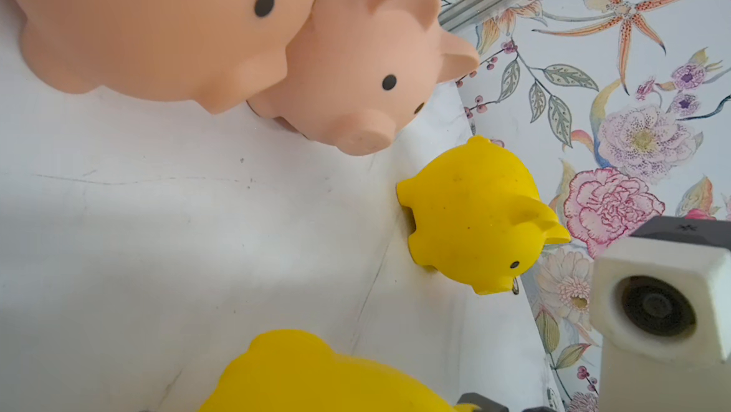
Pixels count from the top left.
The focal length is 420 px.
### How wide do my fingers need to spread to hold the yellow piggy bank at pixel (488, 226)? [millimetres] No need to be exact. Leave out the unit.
108

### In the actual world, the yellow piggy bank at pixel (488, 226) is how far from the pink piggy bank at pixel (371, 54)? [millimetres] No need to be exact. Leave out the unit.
176

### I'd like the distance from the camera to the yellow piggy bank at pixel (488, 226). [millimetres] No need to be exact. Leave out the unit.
310

